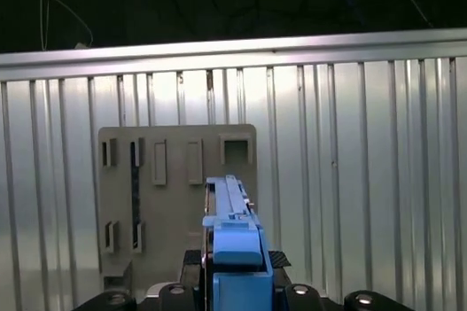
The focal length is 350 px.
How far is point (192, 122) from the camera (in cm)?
46.7
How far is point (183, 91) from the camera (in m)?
0.469
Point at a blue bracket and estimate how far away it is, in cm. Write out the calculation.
Pixel: (242, 286)
Edge pixels: (213, 260), (267, 255)
Apparent size = √((267 - 213)² + (260 - 255)²) = 54 px
Physical size ≈ 2.1 cm
Distance = focal length · physical size / apparent size = 350 · 2.1 / 54 = 13.6 cm
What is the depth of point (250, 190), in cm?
45.9
